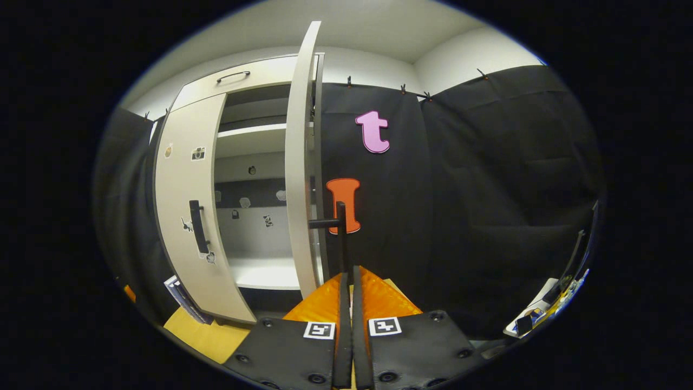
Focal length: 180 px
1. Which sits further from the lens, pixel (x=242, y=312) or pixel (x=473, y=143)?
pixel (x=473, y=143)
2. closer to camera: pixel (x=294, y=126) or pixel (x=485, y=142)?
pixel (x=294, y=126)
3. Say whether pixel (x=419, y=164) sits closer to the lens than pixel (x=237, y=109) does. Answer yes or no.
no
4. Distance of pixel (x=241, y=245) from the lens?
55.1 centimetres
5. For the log: distance between pixel (x=419, y=164) and pixel (x=294, y=126)?
91.9 centimetres
6. In the actual world, pixel (x=485, y=142) is how far from pixel (x=473, y=143)?
7.3 centimetres
7. Kindly provide the distance between pixel (x=241, y=245) and pixel (x=237, y=109).
54.9 centimetres
